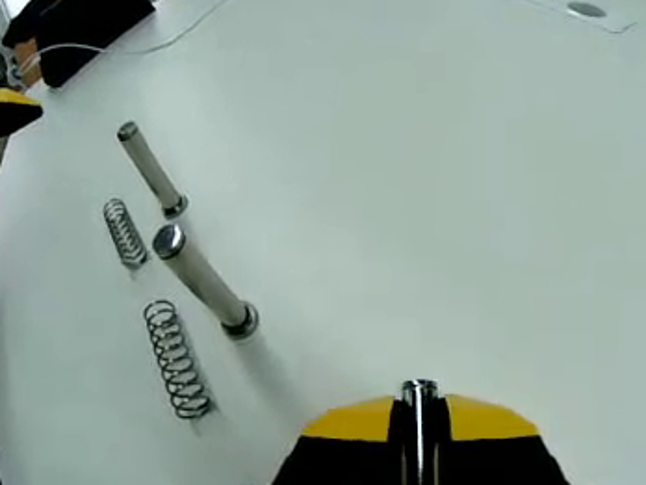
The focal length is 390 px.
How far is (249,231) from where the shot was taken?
7.49 inches

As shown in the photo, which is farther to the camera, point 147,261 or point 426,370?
point 147,261

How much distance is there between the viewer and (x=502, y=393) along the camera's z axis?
0.117 m

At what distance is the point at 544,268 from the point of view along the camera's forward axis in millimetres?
139

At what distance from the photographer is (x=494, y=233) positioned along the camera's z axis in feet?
0.507

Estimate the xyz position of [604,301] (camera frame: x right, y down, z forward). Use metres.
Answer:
(0.107, 0.026, 0.122)

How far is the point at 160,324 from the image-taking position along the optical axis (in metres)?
0.163

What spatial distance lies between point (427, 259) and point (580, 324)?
67 millimetres

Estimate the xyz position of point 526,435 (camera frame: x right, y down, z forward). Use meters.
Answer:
(0.044, 0.046, 0.074)

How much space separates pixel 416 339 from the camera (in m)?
0.138

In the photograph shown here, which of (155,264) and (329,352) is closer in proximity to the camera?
(329,352)

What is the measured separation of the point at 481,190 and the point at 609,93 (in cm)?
13.1

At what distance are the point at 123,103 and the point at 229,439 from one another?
32.8cm

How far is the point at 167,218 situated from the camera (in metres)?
0.212

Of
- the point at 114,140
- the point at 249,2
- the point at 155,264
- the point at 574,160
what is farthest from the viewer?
the point at 249,2

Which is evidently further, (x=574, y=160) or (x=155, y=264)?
(x=155, y=264)

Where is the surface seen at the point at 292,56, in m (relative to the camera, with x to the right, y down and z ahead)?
(-0.031, -0.148, 0.293)

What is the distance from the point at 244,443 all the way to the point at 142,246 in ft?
0.386

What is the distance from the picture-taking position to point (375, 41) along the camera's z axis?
0.917 ft

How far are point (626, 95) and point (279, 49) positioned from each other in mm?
277

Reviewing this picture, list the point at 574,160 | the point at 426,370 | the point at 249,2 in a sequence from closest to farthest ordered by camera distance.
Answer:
the point at 426,370, the point at 574,160, the point at 249,2

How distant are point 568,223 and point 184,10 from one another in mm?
587

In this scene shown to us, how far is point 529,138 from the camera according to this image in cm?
18.1
